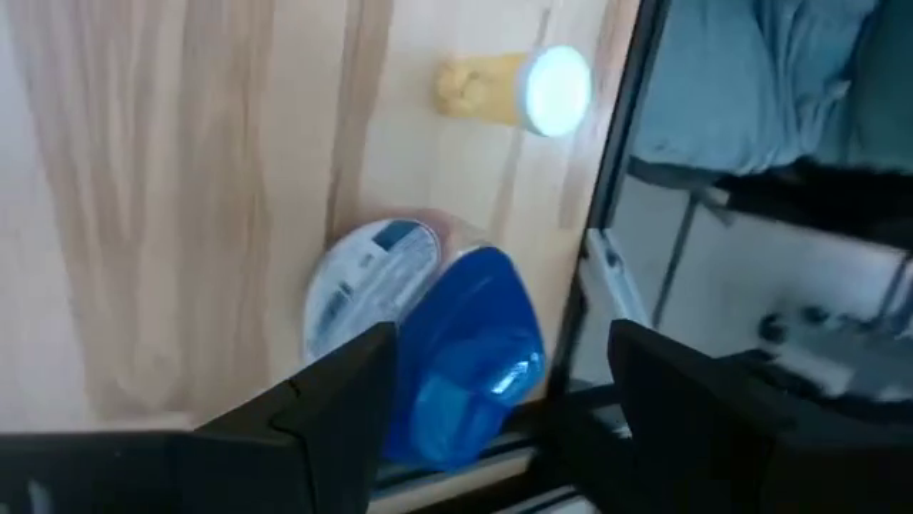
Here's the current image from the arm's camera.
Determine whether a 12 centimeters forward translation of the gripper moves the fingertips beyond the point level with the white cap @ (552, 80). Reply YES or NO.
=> YES
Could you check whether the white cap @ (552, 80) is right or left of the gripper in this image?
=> right
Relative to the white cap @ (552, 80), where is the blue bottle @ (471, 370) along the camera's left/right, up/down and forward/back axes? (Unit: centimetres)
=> 2.4 centimeters to the left, 8.0 centimeters down, 2.3 centimeters back
